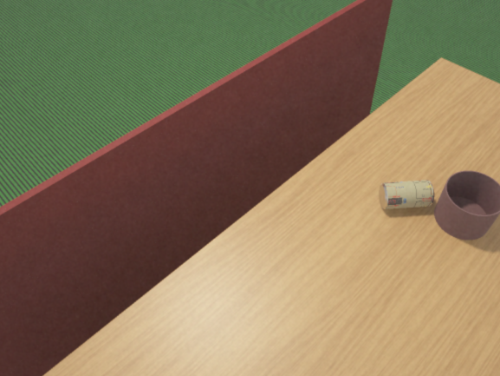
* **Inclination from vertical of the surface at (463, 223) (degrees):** 1 deg
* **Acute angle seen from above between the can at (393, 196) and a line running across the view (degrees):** 1 deg
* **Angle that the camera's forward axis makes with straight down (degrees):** 40 deg
